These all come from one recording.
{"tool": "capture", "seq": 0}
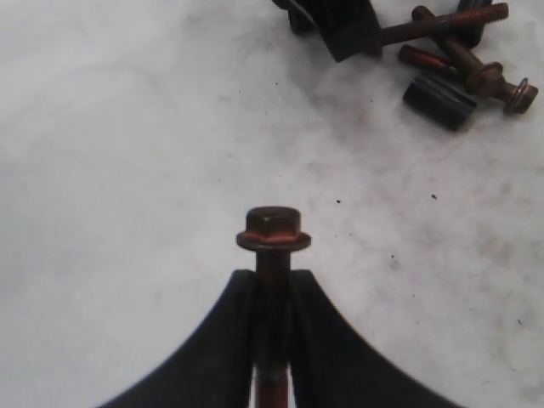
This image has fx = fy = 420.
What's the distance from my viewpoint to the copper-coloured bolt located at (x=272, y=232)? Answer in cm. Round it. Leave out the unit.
11
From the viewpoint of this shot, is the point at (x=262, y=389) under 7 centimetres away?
nope
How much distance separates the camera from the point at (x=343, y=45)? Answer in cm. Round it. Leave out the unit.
18
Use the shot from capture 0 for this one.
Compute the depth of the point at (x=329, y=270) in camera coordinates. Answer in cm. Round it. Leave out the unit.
21
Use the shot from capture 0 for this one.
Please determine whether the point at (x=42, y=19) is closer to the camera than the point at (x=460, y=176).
nope
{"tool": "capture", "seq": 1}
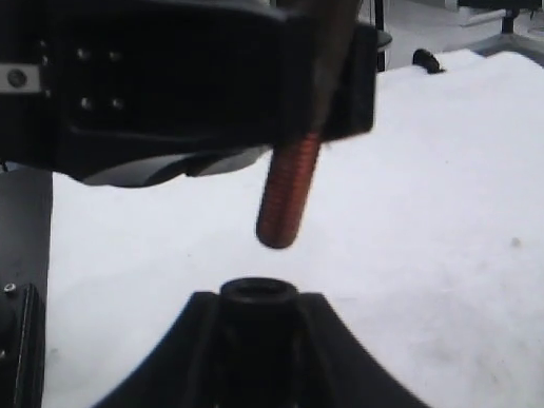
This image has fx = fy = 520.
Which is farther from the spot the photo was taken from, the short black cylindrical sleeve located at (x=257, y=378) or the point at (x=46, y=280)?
point at (x=46, y=280)
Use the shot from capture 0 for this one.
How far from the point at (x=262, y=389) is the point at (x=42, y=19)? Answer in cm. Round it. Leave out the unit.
27
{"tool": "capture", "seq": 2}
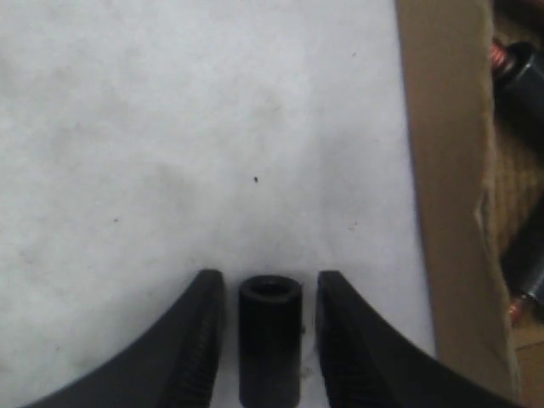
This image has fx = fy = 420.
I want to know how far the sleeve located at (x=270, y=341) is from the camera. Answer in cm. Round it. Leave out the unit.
11
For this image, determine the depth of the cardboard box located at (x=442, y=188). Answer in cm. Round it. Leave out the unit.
11
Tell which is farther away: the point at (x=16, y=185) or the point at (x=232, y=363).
point at (x=232, y=363)
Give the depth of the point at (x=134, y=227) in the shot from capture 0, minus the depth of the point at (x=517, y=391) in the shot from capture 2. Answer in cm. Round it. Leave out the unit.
12
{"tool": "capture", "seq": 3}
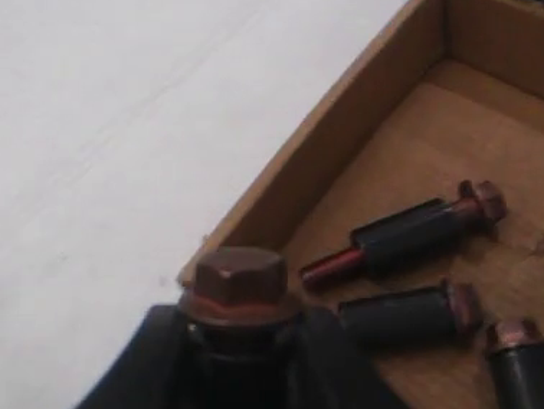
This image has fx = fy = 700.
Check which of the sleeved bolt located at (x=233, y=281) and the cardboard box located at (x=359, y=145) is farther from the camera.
cardboard box
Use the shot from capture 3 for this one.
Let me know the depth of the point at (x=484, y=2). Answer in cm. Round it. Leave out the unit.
27
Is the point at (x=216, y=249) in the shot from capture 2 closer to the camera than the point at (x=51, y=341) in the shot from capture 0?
yep
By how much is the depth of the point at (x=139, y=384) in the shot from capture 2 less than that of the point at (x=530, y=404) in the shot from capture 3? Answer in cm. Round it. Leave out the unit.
15
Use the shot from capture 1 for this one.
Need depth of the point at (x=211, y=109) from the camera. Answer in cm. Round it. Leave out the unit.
11
